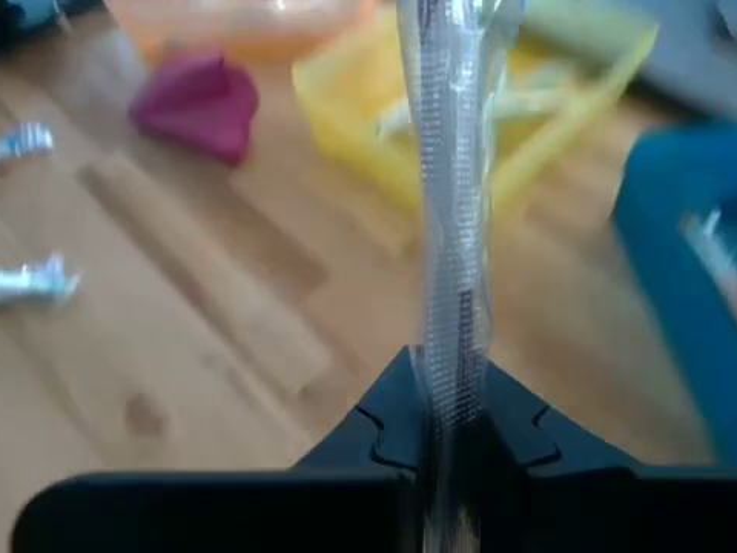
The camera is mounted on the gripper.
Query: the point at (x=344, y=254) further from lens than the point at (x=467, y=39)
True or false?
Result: True.
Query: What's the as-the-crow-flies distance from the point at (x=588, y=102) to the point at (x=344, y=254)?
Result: 8.6 in.
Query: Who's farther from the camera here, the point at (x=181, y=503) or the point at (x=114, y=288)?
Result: The point at (x=114, y=288).
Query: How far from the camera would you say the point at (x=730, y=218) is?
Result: 14.3 in.
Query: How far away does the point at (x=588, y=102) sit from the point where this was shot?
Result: 14.4 in.
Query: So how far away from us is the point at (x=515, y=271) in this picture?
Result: 14.0 in.
